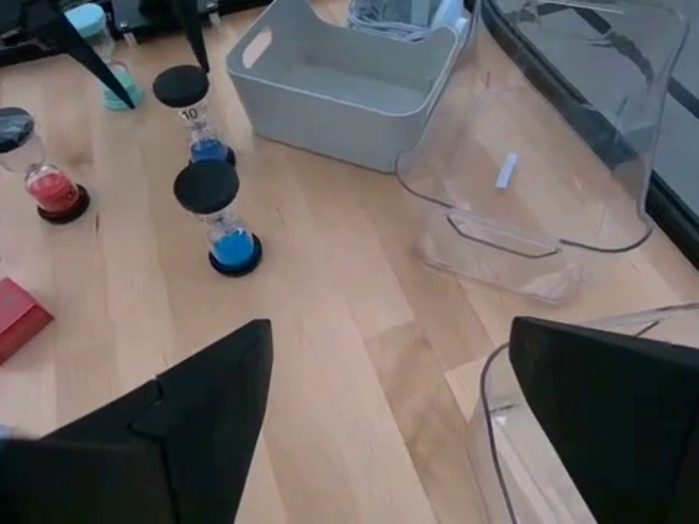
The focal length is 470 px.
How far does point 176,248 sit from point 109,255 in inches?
2.38

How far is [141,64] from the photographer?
1.856ft

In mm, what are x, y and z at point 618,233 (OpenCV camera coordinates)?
(239, -25, 419)

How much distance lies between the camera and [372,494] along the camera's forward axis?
1.045 ft

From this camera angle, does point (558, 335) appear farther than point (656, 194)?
No

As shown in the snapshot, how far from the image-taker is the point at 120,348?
380mm

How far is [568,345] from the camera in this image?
87 mm

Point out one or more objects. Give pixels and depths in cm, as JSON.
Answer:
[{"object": "grey bin", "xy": [348, 85], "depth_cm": 53.1}]

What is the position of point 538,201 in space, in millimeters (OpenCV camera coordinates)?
(176, -56, 440)

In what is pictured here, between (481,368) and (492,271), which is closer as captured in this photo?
(481,368)

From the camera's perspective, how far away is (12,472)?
0.04m

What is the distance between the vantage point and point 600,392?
77 mm

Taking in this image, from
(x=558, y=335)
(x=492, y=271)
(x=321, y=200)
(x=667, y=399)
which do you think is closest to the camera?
(x=667, y=399)

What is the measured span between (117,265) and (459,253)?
0.30m

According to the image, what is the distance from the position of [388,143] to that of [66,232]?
0.31 meters

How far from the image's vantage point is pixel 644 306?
0.38 meters

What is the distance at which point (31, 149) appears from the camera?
387 millimetres

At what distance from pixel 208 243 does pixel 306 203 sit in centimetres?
9.7
